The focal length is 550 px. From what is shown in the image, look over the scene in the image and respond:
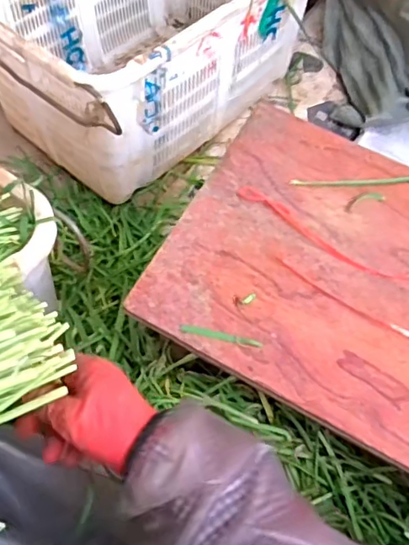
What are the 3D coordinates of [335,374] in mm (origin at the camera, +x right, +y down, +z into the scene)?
(138, 108, 610)

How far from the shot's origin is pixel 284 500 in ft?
1.266

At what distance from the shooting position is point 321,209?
2.346 ft

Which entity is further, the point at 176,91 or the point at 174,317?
the point at 176,91

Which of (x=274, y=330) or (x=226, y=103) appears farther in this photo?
(x=226, y=103)

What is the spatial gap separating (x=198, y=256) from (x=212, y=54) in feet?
1.838

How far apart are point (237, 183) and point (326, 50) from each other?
949mm

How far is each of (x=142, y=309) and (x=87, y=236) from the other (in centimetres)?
52.3

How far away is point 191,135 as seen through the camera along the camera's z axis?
1204 mm

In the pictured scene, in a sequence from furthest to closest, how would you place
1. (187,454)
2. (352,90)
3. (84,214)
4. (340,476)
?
(352,90) > (84,214) > (340,476) > (187,454)

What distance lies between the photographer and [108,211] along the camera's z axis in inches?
45.01

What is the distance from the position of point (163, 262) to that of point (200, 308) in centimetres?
7.0

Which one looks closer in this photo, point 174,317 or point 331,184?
point 174,317

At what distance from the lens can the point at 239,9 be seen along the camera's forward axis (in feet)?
3.214

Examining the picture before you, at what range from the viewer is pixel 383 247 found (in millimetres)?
707

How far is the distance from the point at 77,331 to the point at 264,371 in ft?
1.032

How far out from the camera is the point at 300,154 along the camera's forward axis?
2.506 feet

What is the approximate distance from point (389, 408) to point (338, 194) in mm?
278

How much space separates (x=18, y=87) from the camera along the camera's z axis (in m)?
1.049

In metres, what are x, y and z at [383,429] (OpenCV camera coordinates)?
(0.179, 0.157, 0.585)

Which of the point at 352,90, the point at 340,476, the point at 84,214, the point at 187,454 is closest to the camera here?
the point at 187,454

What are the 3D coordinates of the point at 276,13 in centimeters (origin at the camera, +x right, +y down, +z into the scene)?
(15.1, -54.8, 113.6)

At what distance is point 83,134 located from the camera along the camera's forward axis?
978 millimetres
